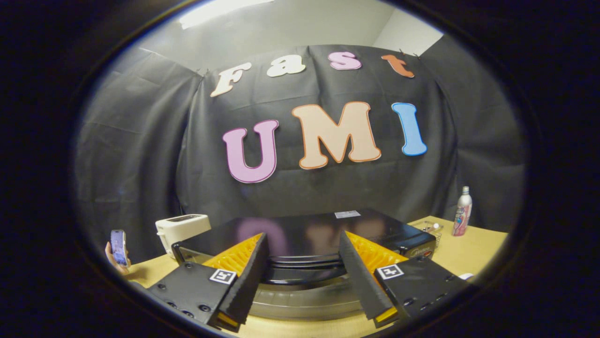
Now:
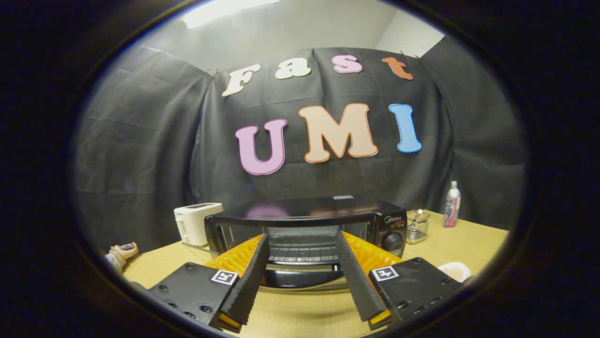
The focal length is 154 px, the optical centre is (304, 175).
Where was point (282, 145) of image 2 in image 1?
[274, 149]
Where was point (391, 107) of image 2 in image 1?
[393, 106]
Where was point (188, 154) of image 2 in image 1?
[175, 160]
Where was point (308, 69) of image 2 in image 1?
[303, 66]
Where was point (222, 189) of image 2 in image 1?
[210, 198]
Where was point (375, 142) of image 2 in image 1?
[377, 145]
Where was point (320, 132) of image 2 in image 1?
[316, 134]
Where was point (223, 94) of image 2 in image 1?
[211, 94]
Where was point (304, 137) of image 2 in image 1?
[299, 140]
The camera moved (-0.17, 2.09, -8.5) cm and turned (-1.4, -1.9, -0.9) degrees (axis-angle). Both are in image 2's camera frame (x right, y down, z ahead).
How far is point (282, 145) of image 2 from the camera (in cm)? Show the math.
Same point in image 1: (274, 149)
Lens distortion: small
Without the rotation = (274, 149) rotated by (1.4, 1.9, 0.9) degrees = (280, 145)
Shift in x = 280 − 282 = -2 px, too small to triangulate
Depth ≈ 73.1 cm
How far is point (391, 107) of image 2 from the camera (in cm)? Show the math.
Same point in image 1: (393, 106)
Lens distortion: too large to triangulate
Depth ≈ 65.3 cm
